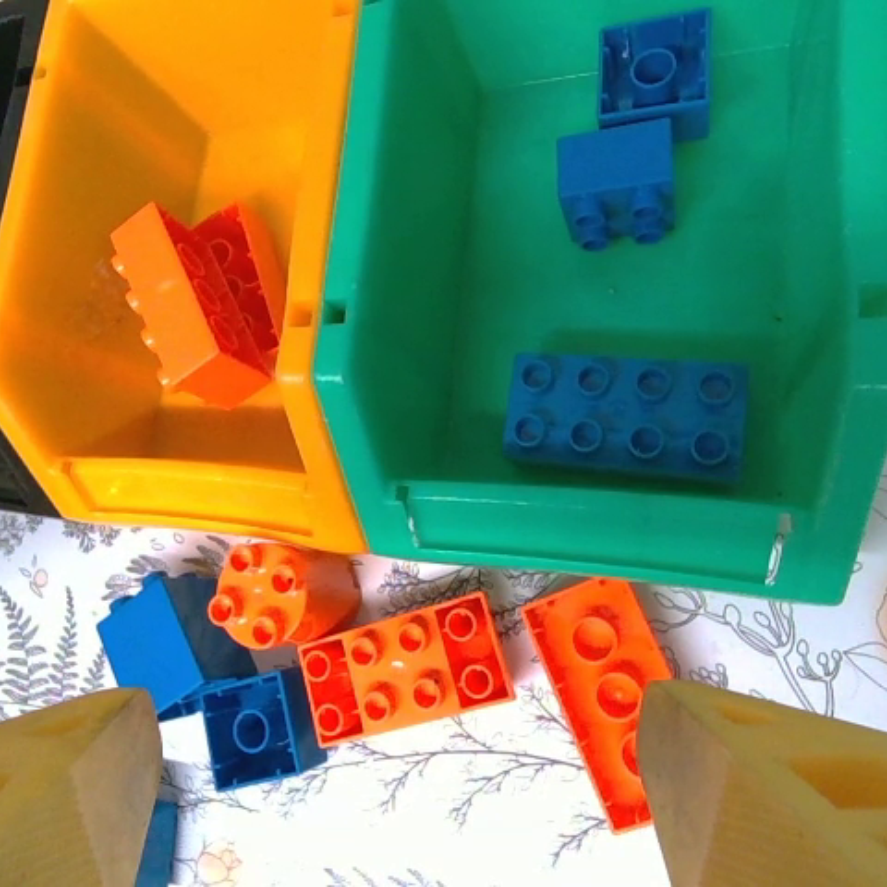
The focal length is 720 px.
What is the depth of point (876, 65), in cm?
14.0
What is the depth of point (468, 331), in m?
0.241
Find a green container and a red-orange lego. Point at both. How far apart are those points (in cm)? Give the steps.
Green container: at (780, 276), depth ≈ 20.9 cm
Red-orange lego: at (431, 664), depth ≈ 21.1 cm
Gap in the image plane ≈ 15.3 cm
Depth gap = 21.1 - 20.9 = 0.2 cm
Distance = sqrt(gap in the image plane^2 + depth gap^2) = sqrt(15.3^2 + 0.2^2) = 15.3 cm
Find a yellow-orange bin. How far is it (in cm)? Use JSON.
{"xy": [196, 106], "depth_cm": 28.1}
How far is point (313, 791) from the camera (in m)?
0.238
